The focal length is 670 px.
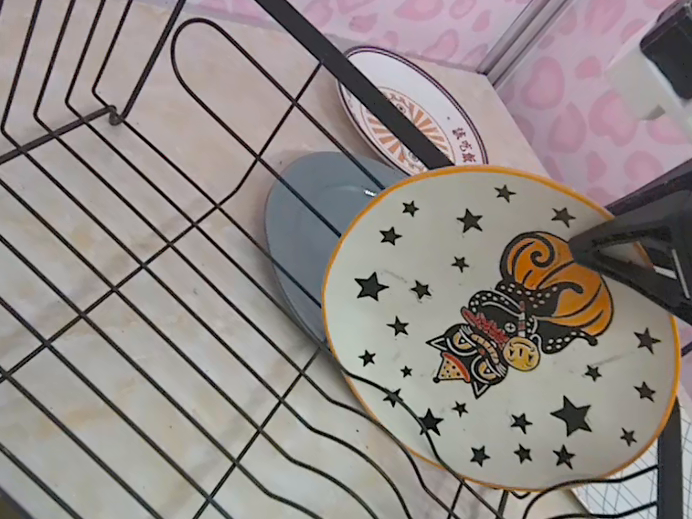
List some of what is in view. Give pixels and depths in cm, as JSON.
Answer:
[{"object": "star plate", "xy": [504, 326], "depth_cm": 40.5}]

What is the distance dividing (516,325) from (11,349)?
285mm

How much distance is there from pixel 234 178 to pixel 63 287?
17.4 centimetres

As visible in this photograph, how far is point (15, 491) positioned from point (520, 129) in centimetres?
81.4

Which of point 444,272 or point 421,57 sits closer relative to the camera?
point 444,272

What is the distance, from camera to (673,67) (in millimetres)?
259

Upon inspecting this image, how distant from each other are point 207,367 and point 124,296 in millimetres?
66

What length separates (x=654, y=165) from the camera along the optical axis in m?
0.84

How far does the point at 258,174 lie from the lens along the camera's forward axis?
56.3 cm

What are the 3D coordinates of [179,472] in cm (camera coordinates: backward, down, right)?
(-38.6, 11.2, -9.3)

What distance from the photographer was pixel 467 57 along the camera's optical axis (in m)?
0.95

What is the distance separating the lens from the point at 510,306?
0.40 m

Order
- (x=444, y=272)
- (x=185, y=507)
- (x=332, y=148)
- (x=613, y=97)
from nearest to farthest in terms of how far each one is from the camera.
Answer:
(x=185, y=507)
(x=444, y=272)
(x=332, y=148)
(x=613, y=97)

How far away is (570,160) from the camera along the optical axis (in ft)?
3.03

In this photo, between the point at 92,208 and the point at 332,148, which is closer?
the point at 92,208

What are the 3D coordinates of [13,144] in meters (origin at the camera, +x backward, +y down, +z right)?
(-0.446, -0.070, -0.213)

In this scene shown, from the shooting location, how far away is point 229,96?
1.968 feet

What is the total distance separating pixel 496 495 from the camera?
1.659 ft
